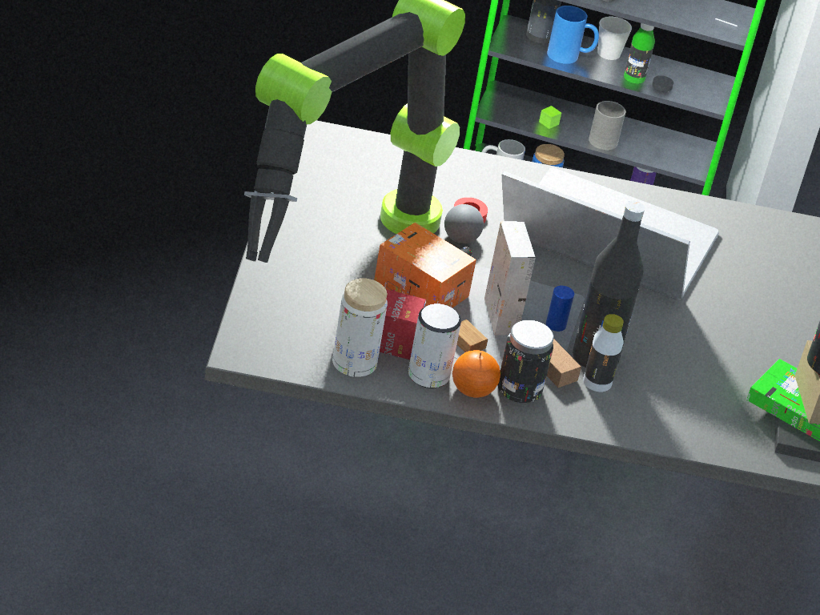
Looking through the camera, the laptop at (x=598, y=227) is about 320 cm away.
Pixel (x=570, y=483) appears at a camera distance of 400 cm.
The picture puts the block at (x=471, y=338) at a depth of 312 cm.
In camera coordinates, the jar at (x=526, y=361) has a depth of 299 cm.
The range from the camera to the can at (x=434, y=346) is 299 cm.
